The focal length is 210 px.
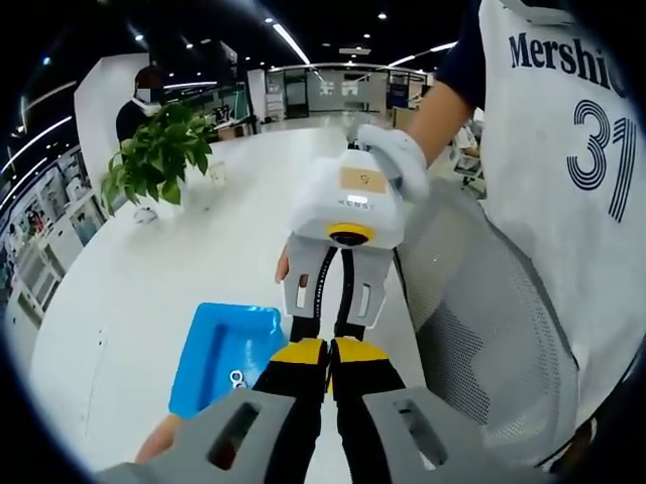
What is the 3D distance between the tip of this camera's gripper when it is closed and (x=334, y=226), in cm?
6.8

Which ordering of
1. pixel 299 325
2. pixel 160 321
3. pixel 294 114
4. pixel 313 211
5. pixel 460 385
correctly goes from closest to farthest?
1. pixel 313 211
2. pixel 299 325
3. pixel 460 385
4. pixel 160 321
5. pixel 294 114

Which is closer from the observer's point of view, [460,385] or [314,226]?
[314,226]

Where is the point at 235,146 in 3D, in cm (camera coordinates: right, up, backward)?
(-60.2, 63.5, -121.1)

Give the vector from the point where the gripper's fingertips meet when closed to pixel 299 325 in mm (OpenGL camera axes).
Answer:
(-25, -6, -41)

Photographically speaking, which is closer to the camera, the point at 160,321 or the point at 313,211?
the point at 313,211

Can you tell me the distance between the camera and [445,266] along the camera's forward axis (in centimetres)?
30.3

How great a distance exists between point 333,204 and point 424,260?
0.29m

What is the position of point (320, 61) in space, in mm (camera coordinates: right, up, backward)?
(-179, 4986, -4243)

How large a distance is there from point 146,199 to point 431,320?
827 mm

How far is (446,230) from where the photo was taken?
30.6 centimetres

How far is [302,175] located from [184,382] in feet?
2.19

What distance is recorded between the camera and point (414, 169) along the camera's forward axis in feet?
0.38

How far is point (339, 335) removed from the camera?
0.16 meters

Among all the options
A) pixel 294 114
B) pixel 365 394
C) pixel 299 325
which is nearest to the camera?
pixel 365 394

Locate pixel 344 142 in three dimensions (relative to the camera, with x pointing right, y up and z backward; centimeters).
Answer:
(9.7, 55.2, -107.8)

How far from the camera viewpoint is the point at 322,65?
4.33m

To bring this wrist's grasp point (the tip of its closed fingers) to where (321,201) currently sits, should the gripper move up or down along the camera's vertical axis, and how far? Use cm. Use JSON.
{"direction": "up", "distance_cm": 8.0}

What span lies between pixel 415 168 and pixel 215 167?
2.369 ft

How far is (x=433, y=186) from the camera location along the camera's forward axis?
32.7 centimetres

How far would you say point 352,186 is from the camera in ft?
0.36

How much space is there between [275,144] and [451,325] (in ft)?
3.95

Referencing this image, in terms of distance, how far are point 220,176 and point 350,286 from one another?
27.32 inches

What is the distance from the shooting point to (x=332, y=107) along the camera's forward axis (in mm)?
5098

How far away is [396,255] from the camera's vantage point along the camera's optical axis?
0.40 meters

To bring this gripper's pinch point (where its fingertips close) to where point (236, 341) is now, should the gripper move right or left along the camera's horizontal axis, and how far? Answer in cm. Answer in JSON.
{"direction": "left", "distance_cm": 13.2}

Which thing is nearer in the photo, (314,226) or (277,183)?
(314,226)
